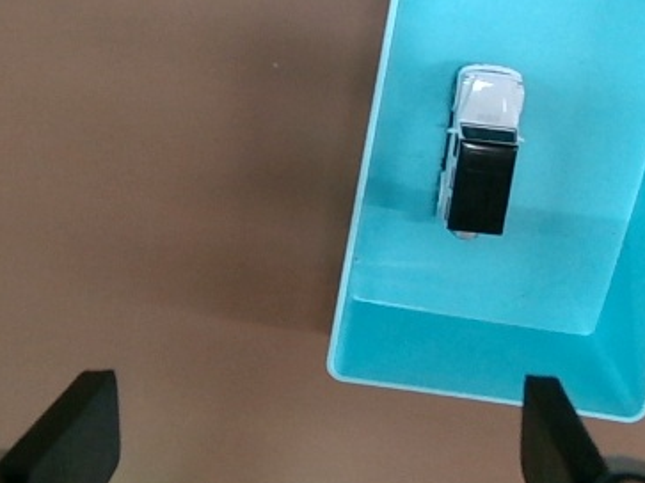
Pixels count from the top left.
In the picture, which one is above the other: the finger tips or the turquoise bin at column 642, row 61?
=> The turquoise bin at column 642, row 61 appears above the finger tips in the picture.
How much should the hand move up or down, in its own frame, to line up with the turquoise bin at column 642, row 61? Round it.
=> The up/down move of the end effector in its own frame that lines it up with the turquoise bin at column 642, row 61 is 0.08 m up.
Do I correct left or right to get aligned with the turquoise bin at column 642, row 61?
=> In this image, the turquoise bin at column 642, row 61 sits on the gripper's right.
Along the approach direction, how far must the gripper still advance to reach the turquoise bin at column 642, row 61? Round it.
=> Along the gripper's pointing direction, the turquoise bin at column 642, row 61 lies ahead of the fingertips by 0.38 m.
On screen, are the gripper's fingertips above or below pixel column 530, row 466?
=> The gripper's fingertips appear above pixel column 530, row 466 in the photo.
